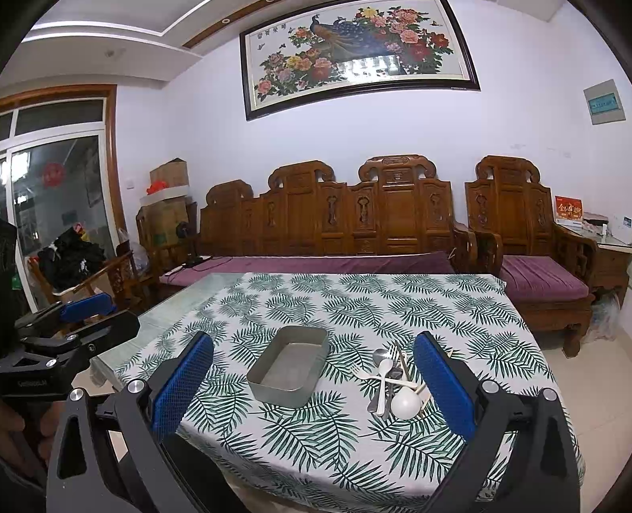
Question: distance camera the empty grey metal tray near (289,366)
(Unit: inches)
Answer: about 20.4 inches

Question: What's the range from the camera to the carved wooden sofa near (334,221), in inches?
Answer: about 66.6 inches

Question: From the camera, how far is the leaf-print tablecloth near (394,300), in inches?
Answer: about 29.6 inches

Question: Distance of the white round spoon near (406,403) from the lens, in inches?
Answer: about 13.8 inches

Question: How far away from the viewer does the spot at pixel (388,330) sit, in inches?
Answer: about 23.9 inches

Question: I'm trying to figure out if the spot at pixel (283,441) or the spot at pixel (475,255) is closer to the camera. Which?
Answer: the spot at pixel (283,441)

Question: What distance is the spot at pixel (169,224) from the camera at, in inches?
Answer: about 76.0 inches

